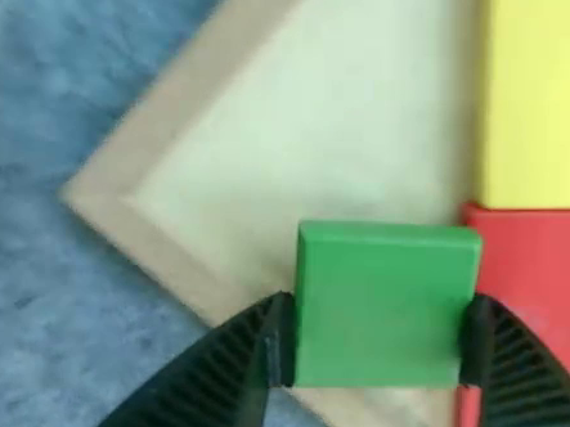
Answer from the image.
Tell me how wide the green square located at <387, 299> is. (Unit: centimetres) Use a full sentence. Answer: The green square located at <387, 299> is approximately 3.3 centimetres in width.
